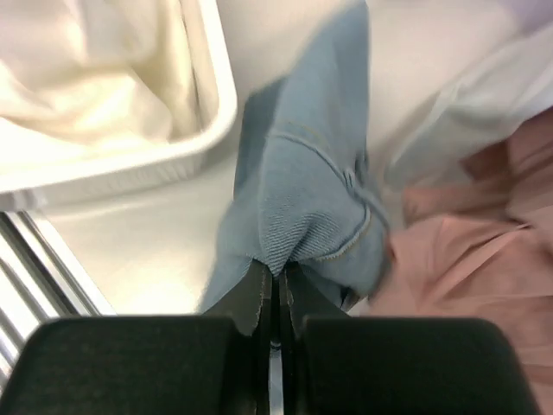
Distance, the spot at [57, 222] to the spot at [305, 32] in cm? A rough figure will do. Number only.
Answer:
38
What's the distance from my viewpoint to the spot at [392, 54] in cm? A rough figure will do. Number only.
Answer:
46
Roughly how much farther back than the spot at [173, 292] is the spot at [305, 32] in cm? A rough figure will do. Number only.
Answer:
7
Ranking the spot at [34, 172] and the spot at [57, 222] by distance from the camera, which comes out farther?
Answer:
spot at [57, 222]
